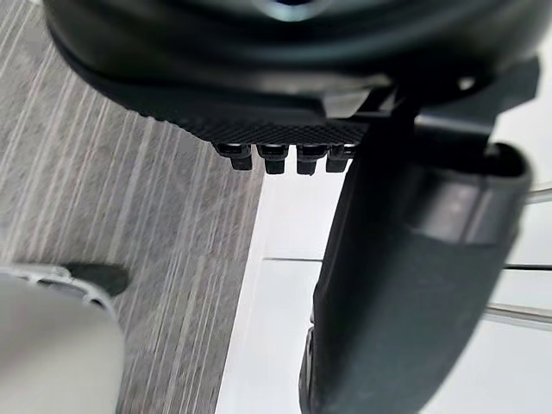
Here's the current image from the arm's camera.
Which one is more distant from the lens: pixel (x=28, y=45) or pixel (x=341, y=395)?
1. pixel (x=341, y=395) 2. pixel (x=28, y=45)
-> 2. pixel (x=28, y=45)
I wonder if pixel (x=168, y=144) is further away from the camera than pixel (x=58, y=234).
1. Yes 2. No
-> 1. Yes
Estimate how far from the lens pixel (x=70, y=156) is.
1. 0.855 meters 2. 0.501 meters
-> 2. 0.501 meters
